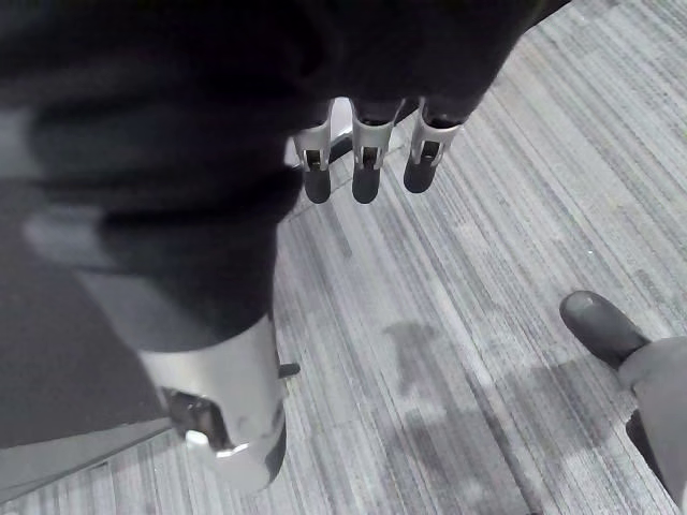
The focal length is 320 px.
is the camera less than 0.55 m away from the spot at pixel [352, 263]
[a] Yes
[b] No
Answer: b
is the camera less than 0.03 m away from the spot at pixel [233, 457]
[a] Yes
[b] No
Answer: b
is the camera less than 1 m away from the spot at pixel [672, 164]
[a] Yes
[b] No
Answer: a
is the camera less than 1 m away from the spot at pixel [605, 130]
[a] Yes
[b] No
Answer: a
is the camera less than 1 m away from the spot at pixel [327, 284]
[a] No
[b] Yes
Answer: b
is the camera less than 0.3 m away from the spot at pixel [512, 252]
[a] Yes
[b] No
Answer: b
